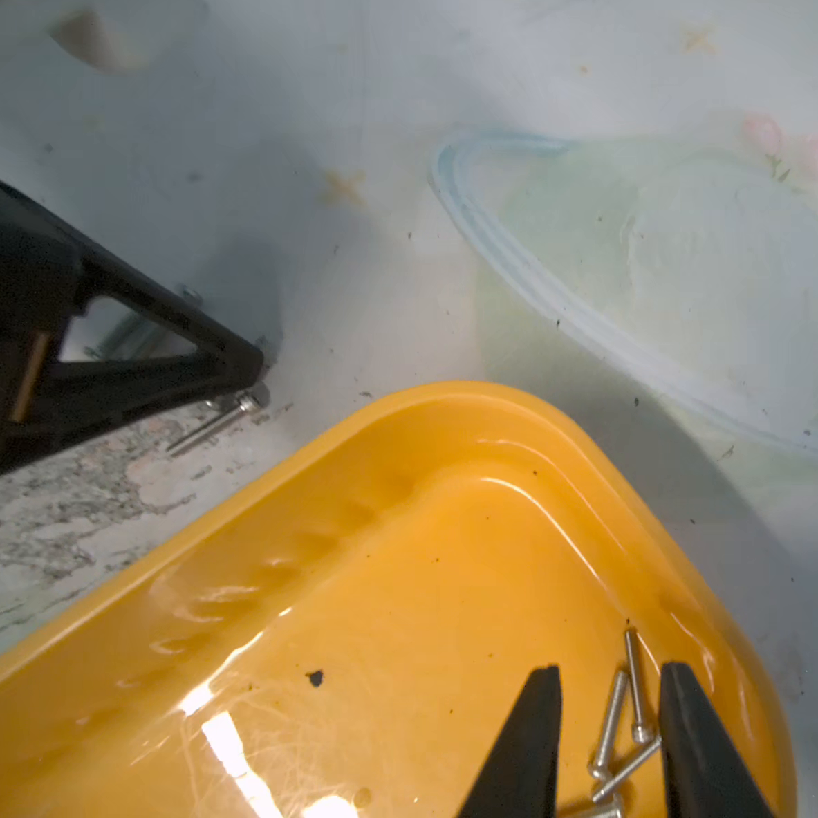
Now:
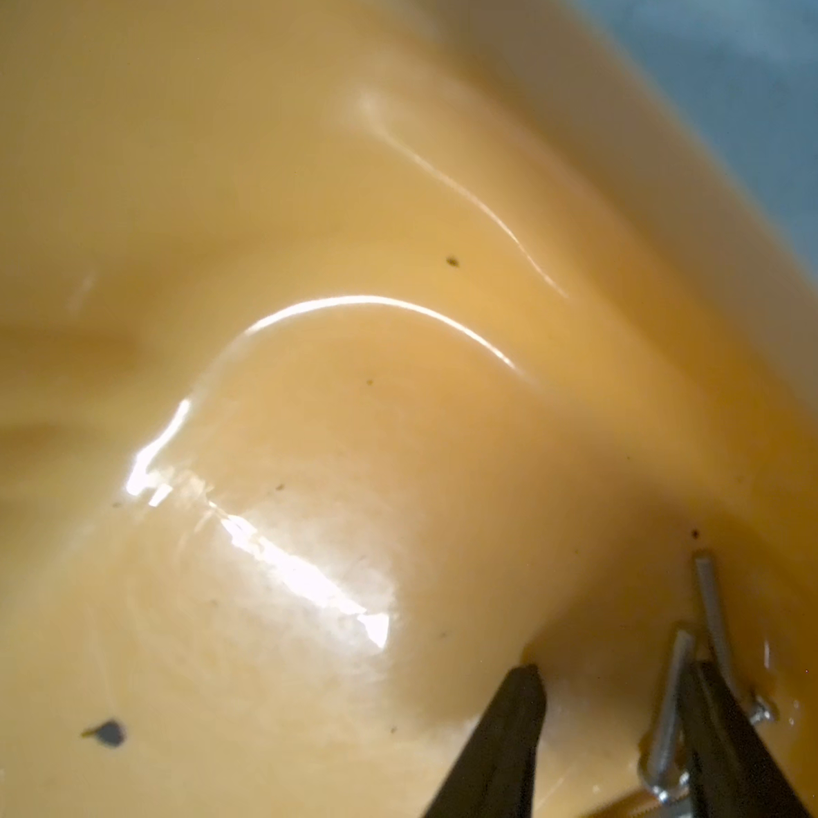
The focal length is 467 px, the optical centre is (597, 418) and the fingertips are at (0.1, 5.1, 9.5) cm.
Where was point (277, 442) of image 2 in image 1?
[438, 538]
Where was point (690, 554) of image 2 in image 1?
[624, 630]
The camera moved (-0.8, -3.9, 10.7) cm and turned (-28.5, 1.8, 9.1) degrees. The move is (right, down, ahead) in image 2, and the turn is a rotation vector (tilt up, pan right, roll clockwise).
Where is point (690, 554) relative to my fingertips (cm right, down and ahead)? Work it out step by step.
Match in image 1: (624, 630)
Lens distortion: small, but non-square pixels can throw off triangulation
Depth ≈ 9.4 cm
Right of the camera ≈ 1.9 cm
Down from the camera ≈ 2.5 cm
From the fingertips = (right, down, depth) - fingertips = (1.9, 2.5, 9.4) - (0.1, 5.1, 9.5) = (1.8, -2.6, -0.1) cm
Is that point where the fingertips would close? no
